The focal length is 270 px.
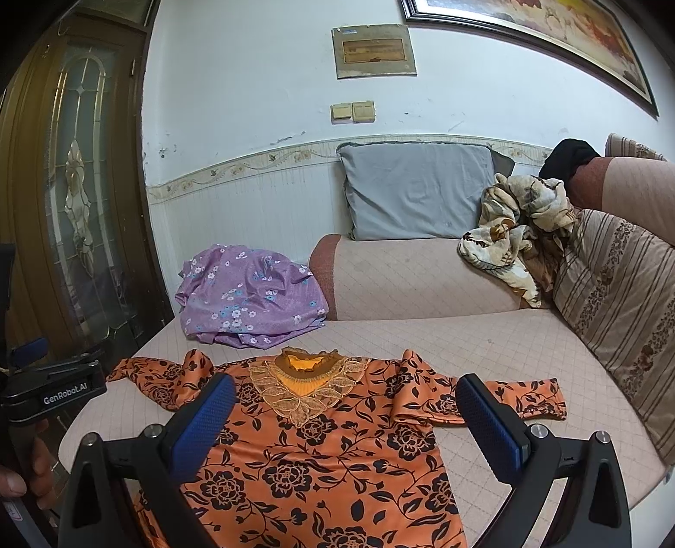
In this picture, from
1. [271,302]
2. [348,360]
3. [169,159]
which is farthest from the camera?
[169,159]

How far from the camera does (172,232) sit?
3.882ft

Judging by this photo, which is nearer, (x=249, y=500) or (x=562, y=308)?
(x=249, y=500)

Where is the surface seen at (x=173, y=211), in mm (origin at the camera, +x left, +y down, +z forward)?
(833, -334, 1142)

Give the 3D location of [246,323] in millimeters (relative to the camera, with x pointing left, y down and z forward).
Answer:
(245, 130, 678)

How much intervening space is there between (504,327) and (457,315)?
160 millimetres

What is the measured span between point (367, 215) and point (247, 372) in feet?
2.061

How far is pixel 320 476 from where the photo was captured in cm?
29.4

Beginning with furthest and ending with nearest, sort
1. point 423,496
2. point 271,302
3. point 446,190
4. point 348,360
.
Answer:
point 446,190
point 271,302
point 348,360
point 423,496

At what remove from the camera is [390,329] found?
2.346 feet

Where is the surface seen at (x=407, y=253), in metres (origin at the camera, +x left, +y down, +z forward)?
(-0.220, -0.066, 0.817)

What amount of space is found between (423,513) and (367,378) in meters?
0.312

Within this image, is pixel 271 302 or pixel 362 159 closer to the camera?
pixel 271 302

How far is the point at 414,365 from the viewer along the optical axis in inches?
18.78

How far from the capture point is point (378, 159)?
2.845ft

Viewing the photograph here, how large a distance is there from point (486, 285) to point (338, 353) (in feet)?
1.636

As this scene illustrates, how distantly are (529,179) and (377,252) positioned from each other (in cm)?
59.7

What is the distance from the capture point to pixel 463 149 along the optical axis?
31.84 inches

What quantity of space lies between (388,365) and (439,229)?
1.780 feet

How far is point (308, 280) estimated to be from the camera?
0.836m

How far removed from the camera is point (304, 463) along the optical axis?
31.3 centimetres

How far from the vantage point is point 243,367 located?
568mm
